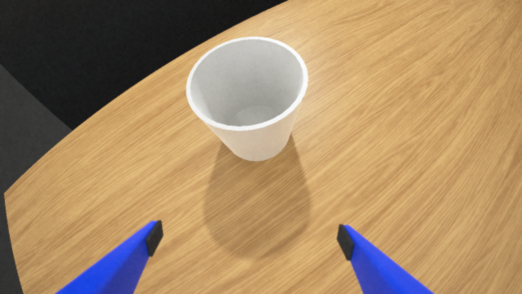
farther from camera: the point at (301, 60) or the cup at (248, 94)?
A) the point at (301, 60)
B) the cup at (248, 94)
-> B) the cup at (248, 94)
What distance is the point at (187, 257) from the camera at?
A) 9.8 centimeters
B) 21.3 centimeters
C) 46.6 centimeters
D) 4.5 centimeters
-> B) 21.3 centimeters
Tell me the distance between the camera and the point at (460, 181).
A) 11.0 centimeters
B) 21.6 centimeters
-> B) 21.6 centimeters
